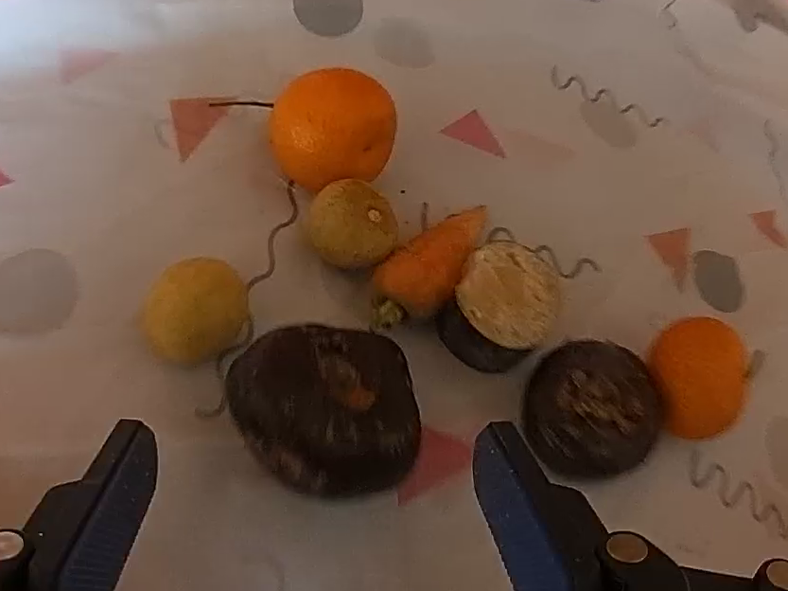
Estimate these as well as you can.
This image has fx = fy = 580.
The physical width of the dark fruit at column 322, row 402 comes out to 4 cm.
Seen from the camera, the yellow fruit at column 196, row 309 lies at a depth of 14 cm.
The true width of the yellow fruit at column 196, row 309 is 3 cm.
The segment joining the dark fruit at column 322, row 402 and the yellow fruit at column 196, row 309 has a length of 4 cm.
